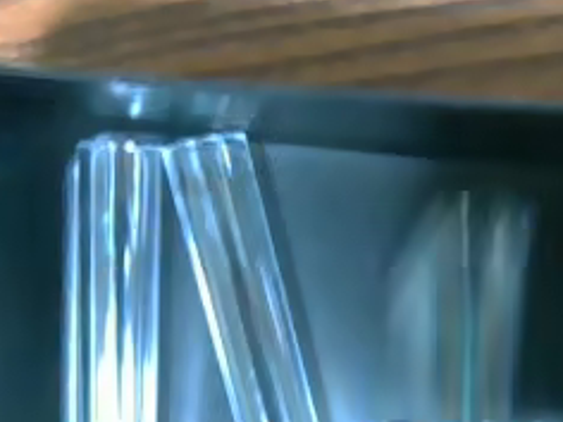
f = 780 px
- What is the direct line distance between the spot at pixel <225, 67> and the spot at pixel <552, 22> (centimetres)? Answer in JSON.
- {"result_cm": 6.7}
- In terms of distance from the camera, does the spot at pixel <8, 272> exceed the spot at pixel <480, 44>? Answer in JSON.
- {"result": true}
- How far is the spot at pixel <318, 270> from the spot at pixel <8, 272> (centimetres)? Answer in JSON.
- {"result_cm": 6.5}
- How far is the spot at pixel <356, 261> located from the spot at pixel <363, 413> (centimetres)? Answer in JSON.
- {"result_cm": 3.2}
